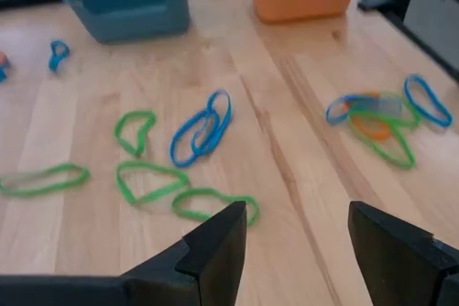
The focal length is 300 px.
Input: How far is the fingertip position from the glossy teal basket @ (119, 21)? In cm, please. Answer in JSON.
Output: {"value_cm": 40.5}
